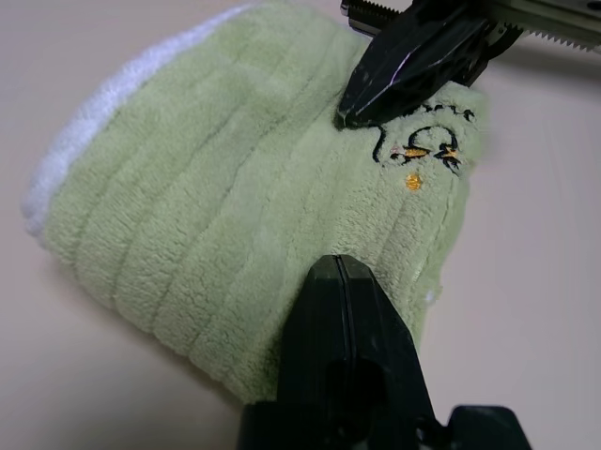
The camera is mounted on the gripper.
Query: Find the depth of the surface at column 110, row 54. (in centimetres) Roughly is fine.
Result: It's roughly 20 centimeters from the lens.
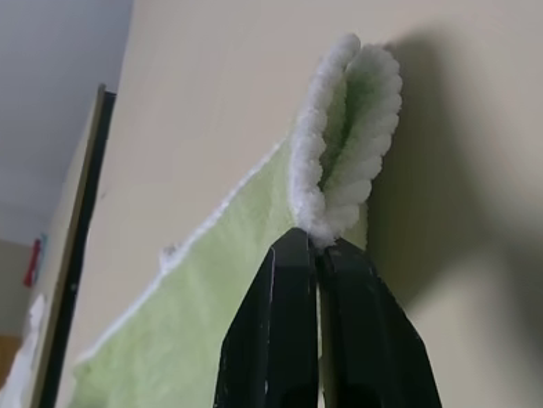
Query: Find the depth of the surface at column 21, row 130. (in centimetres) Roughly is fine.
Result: It's roughly 199 centimeters from the lens.
